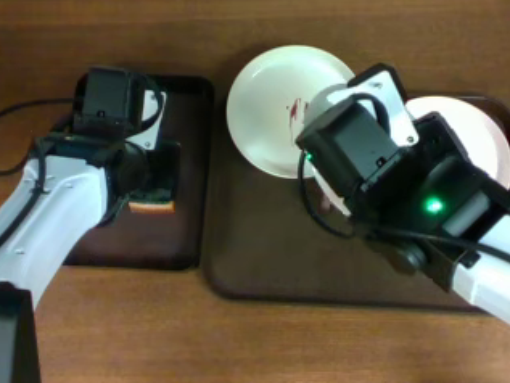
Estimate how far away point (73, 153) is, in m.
0.63
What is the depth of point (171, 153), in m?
0.82
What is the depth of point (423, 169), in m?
0.56
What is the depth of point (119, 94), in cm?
70.2
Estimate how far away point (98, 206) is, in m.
0.62
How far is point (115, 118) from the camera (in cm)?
70.1
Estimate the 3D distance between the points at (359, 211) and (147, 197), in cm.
32.5
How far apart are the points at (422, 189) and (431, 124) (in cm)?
14.0
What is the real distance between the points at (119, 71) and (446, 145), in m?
0.31
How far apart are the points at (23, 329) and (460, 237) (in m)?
0.28
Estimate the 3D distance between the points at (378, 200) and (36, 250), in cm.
24.8
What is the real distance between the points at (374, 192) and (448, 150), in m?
0.13
